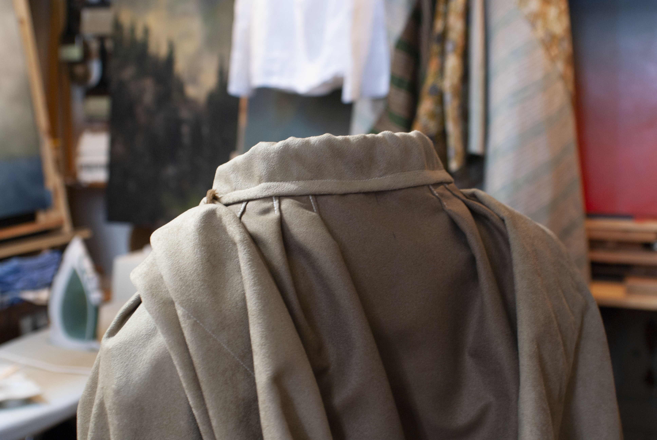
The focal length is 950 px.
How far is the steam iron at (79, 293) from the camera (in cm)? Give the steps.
Opposite edges: (80, 237), (71, 348)
Real span parallel to the image plane: about 28.2 cm
Span in the image = sqrt((80 - 71)^2 + (348 - 237)^2) = 111 px
Depth = focal length * real span / span in the image = 950 * 28.2 / 111 = 241.4 cm
